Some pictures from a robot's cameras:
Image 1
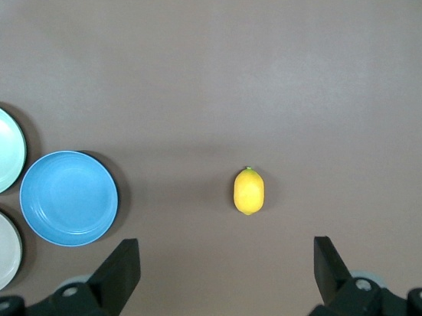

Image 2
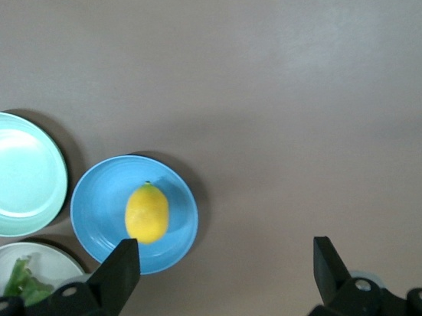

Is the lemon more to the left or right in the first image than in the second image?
Right
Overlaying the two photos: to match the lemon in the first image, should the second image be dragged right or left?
Right
